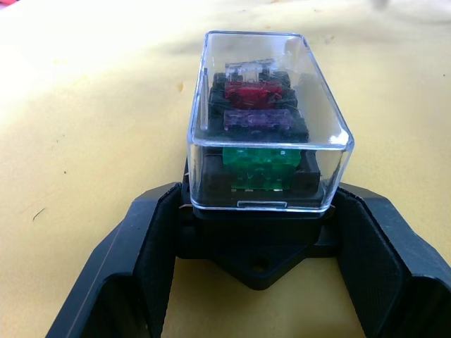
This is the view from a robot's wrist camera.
> Estimate the camera's range to the purple fuse at 268,119.
75 millimetres
> Estimate the camera's range to the green fuse at 258,168.
70 millimetres
> What is the real-world size of the green fuse at 258,168 at its longest?
17 millimetres
